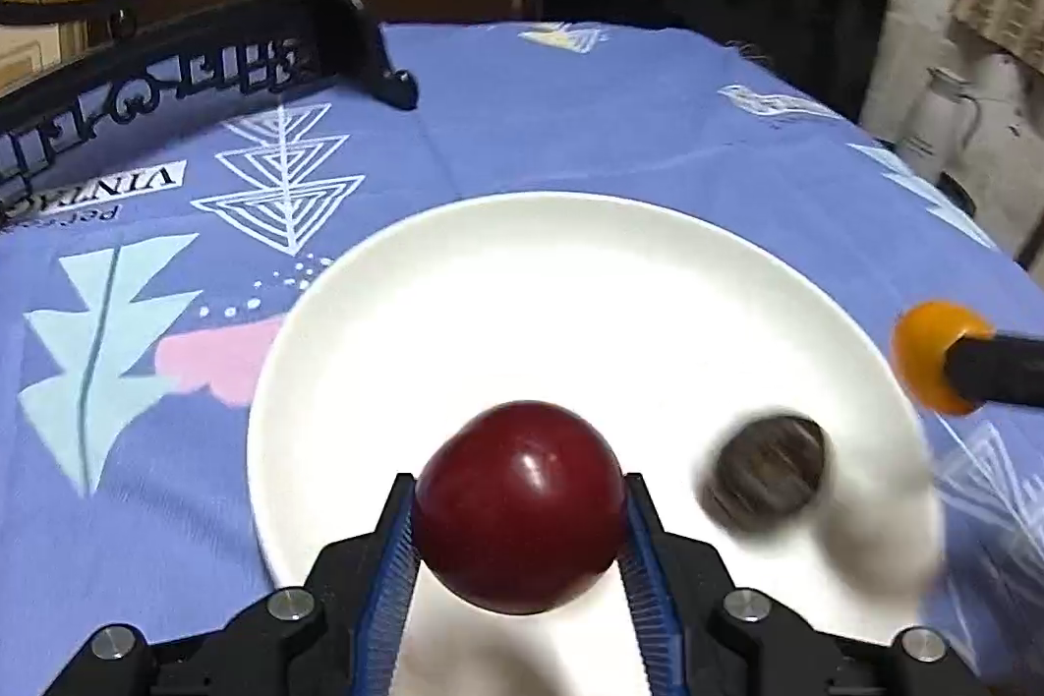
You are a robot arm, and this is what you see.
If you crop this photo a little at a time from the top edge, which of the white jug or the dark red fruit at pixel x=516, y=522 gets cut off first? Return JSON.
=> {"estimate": "the white jug"}
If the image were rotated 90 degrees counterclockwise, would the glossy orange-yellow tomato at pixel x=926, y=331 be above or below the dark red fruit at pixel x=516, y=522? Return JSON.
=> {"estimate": "above"}
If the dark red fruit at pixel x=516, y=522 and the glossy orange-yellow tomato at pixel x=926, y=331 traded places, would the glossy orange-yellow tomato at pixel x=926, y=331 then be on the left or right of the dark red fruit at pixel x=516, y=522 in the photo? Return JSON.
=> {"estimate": "left"}
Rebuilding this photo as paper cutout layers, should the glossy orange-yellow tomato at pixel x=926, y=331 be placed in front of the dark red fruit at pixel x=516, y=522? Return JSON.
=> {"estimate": "no"}
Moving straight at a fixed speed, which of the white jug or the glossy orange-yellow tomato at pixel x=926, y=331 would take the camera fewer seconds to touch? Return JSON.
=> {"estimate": "the glossy orange-yellow tomato"}
